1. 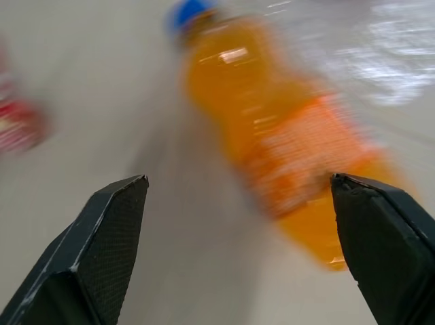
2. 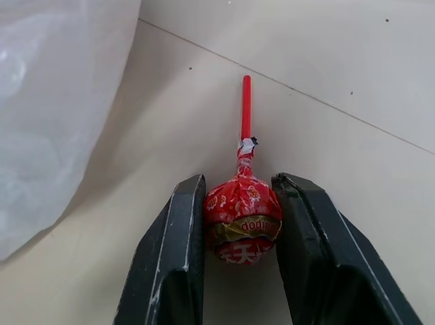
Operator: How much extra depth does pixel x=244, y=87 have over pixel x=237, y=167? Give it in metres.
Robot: About 0.028 meters.
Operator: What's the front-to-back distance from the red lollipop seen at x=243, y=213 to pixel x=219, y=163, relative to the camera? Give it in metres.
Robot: About 0.032 meters.
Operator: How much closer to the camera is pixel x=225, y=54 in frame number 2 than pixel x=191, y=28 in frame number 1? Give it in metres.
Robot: 0.036 meters.
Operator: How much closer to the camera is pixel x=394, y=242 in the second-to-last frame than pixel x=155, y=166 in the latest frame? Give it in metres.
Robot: 0.042 meters.
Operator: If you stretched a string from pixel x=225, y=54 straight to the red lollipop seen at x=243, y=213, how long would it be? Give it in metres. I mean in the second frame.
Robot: About 0.082 meters.
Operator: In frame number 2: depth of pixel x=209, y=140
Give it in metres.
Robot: About 0.111 meters.
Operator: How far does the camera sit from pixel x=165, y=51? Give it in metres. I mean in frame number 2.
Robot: About 0.123 meters.
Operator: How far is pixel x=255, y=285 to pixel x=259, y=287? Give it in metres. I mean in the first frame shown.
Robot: About 0.002 meters.
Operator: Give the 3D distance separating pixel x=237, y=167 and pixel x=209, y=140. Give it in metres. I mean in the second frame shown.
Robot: About 0.025 meters.
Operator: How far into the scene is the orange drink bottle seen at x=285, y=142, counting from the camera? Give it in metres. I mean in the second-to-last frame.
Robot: About 0.122 meters.
